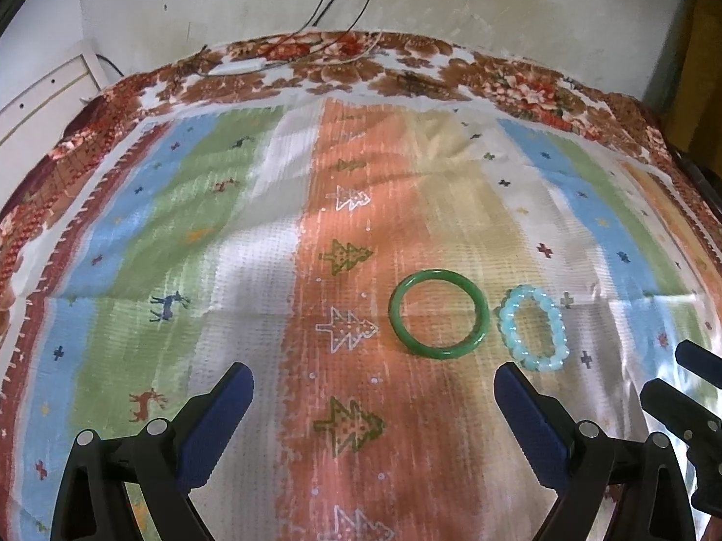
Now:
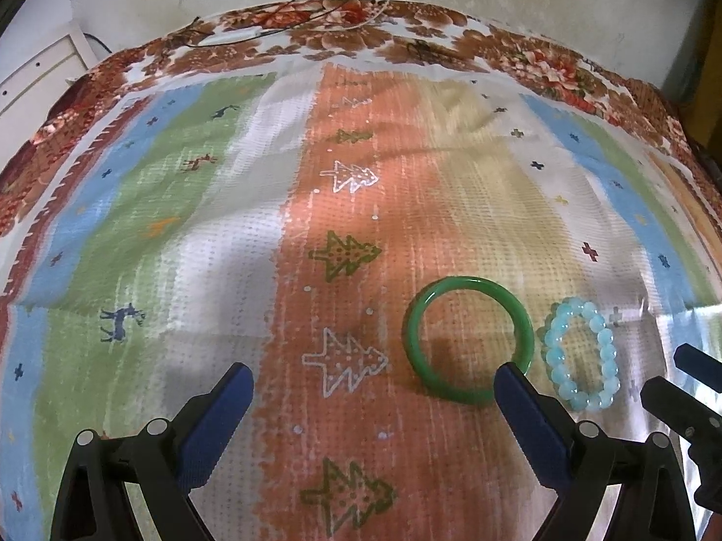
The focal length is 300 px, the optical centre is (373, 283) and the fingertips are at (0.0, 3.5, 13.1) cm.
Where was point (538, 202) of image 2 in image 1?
[501, 213]
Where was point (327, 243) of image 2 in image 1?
[332, 248]
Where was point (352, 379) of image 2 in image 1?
[352, 340]
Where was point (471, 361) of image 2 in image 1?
[440, 330]
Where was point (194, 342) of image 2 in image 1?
[232, 318]
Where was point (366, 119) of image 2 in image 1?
[361, 150]
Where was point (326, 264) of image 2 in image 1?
[331, 263]
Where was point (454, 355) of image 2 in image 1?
[427, 326]
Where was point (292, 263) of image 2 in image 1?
[306, 262]
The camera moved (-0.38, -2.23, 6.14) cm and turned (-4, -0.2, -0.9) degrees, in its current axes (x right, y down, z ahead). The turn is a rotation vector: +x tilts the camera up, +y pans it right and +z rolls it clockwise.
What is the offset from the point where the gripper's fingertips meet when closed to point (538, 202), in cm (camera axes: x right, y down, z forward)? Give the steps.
Same point in image 1: (501, 213)
Lens distortion: too large to triangulate
Estimated depth ≈ 22.2 cm
Right of the camera ≈ 14.2 cm
Down from the camera ≈ -6.9 cm
Offset = (right, down, depth) - fingertips = (14.2, -6.9, 22.2) - (0.0, 3.5, 13.1) = (14.2, -10.4, 9.1) cm
Between the fingers? no
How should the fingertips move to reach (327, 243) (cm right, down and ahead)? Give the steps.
Same point in image 1: (332, 248)
Lens distortion: small
Corrected for the turn = (332, 248) rotated by (4, 0.2, 0.9) degrees = (333, 226)
Shift in y = 226 - 243 = -17 px
Pixels from centre = 226 - 283 = -57 px
Depth = (focal length · move down - pixels from centre · move ahead) / shift = (300 · (-2.23) - (-57) · 6.14) / (-17) = (-669 - (-349.98)) / (-17) = -319.02 / (-17) = 18.8 cm
Right of the camera = (x - centre x) · depth / focal length = (327 - 373) · 18.8 / 300 = -2.9 cm
Down from the camera = (y - centre y) · depth / focal length = (243 - 283) · 18.8 / 300 = -2.5 cm
Offset = (right, down, depth) - fingertips = (-2.9, -2.5, 18.8) - (0.0, 3.5, 13.1) = (-2.9, -6.0, 5.7) cm
Between the fingers? no
